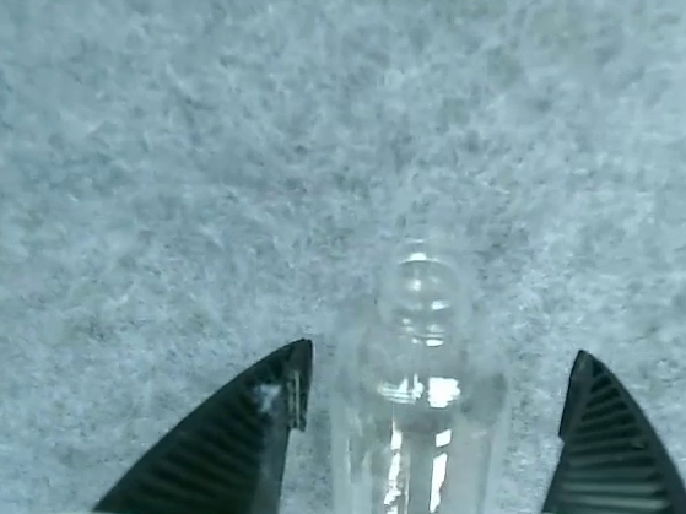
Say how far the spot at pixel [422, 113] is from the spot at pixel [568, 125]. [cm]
Approximately 3.0 cm.
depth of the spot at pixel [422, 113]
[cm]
11.5 cm or so.
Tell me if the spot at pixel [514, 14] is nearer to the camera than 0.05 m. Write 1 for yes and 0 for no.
0
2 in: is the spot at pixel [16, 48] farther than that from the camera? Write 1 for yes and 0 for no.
1
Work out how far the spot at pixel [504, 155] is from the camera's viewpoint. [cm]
The spot at pixel [504, 155] sits about 11.7 cm away.
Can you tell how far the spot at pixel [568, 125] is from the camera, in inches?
I'd estimate 4.4 in.
